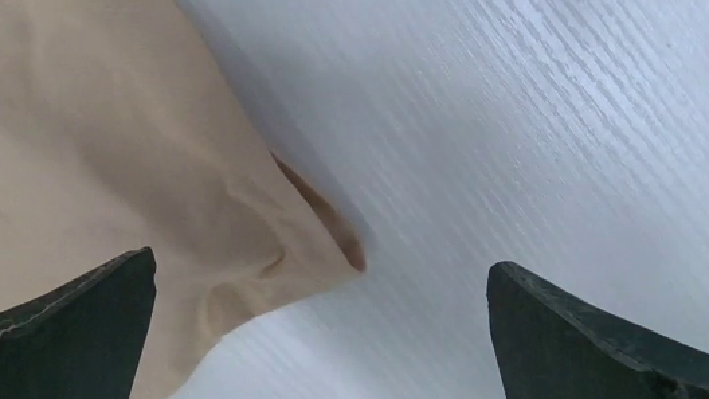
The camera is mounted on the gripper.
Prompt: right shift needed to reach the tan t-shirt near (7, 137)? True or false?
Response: False

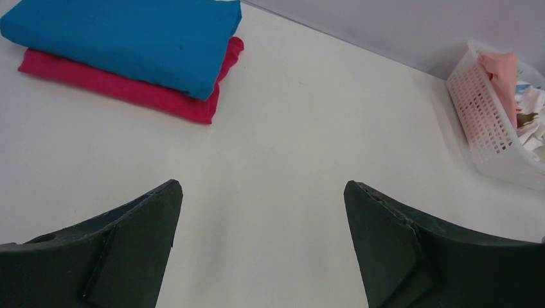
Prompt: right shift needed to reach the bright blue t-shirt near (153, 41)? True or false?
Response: False

